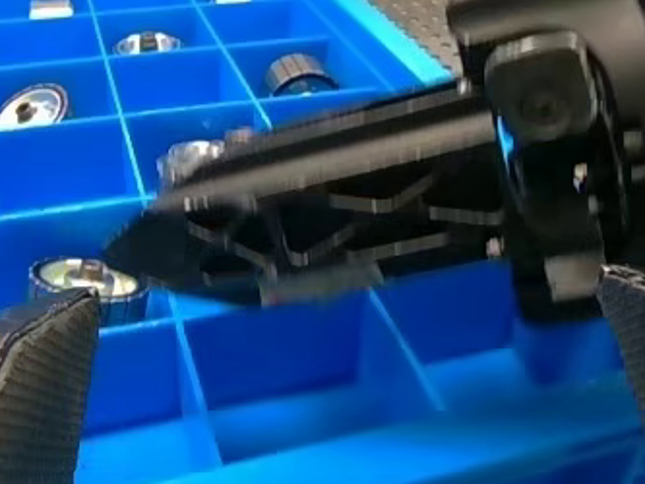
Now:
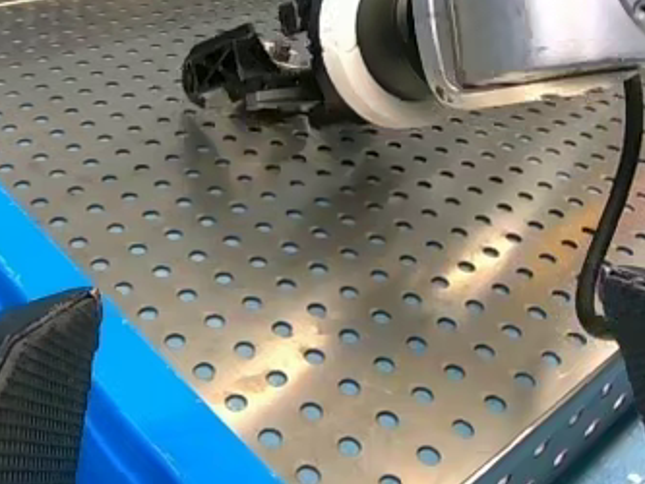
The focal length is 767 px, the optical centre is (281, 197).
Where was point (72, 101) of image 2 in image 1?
hidden
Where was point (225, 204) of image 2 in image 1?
hidden
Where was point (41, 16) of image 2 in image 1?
hidden
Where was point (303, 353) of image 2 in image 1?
out of view
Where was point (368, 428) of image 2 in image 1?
out of view
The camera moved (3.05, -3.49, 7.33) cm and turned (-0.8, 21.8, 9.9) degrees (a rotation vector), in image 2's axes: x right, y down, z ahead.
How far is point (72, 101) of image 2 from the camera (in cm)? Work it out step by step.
Same point in image 1: hidden, so can't triangulate
Depth ≈ 37.0 cm
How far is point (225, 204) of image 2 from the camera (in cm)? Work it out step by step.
Same point in image 1: hidden, so can't triangulate
Depth ≈ 31.2 cm
